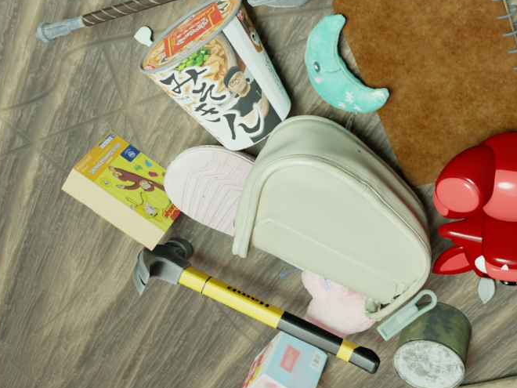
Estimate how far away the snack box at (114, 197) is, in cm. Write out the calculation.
Edge pixels: (82, 158), (173, 222)
True span ≈ 13.6 cm
Apparent span = √((173 − 82)² + (222 − 158)²) = 111 px
Focal length ≈ 720 px
Distance from the camera = focal length × true span / apparent span = 720 × 13.6 / 111 = 88.2 cm
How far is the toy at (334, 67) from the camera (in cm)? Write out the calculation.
Edge pixels: (320, 20), (375, 111)
True span ≈ 10.8 cm
Apparent span = √((375 − 320)² + (111 − 20)²) = 106 px
Distance from the camera = focal length × true span / apparent span = 720 × 10.8 / 106 = 73.4 cm
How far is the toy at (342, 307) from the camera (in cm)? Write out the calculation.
Edge pixels: (305, 288), (376, 321)
True span ≈ 10.0 cm
Apparent span = √((376 − 305)² + (321 − 288)²) = 78 px
Distance from the camera = focal length × true span / apparent span = 720 × 10.0 / 78 = 92.3 cm
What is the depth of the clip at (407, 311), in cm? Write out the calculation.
Edge pixels: (379, 334), (435, 292)
True span ≈ 7.7 cm
Apparent span = √((435 − 379)² + (334 − 292)²) = 70 px
Distance from the camera = focal length × true span / apparent span = 720 × 7.7 / 70 = 79.2 cm
